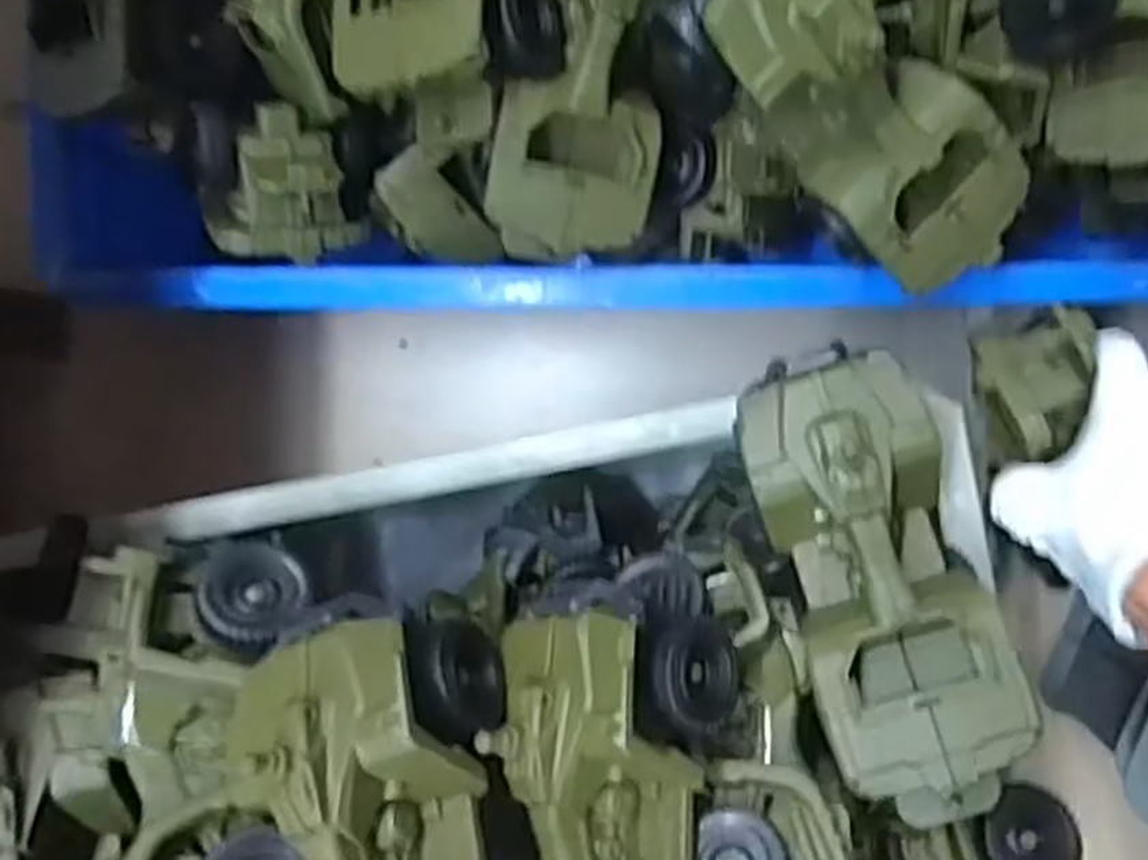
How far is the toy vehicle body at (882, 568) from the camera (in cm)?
43.2
